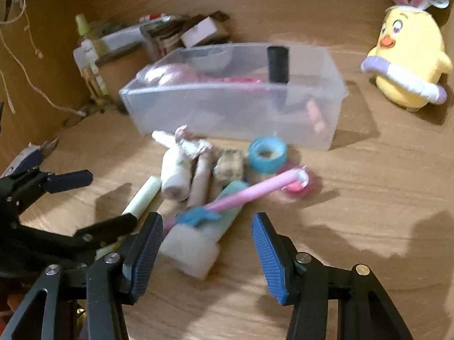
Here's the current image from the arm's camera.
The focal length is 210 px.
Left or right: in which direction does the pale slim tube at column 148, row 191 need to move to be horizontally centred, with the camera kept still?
Right

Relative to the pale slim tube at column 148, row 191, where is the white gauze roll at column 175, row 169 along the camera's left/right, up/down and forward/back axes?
Right by 28mm, up by 21mm and back by 9mm

